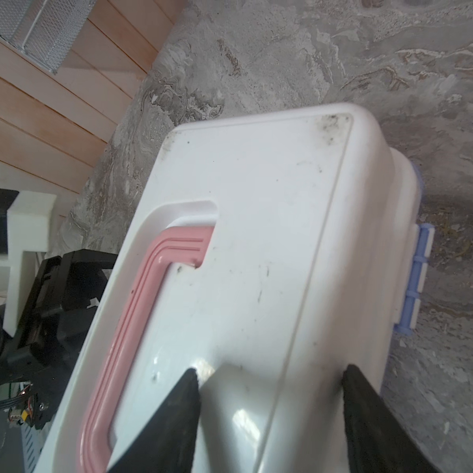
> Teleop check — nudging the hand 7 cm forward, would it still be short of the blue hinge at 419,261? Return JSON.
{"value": false}
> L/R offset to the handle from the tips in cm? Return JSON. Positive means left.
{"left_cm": 4.3}
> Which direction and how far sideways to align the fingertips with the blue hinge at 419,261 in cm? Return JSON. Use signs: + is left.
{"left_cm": -7.4}
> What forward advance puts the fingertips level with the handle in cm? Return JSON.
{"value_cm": 5.8}
